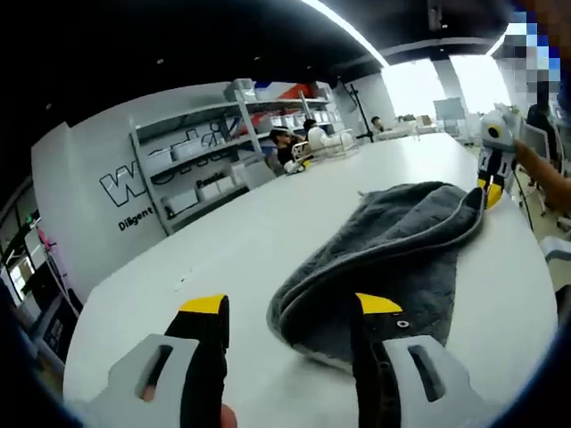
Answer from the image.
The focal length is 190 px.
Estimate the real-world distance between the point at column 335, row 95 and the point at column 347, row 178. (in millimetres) Roughly 5594 millimetres
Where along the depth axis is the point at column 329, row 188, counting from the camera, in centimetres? Roughly 61.6 centimetres
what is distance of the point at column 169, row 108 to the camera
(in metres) Roughly 2.077 metres
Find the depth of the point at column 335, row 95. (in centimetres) Roughly 484.8 centimetres
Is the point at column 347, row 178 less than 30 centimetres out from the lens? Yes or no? No
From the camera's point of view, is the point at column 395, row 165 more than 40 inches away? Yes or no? No
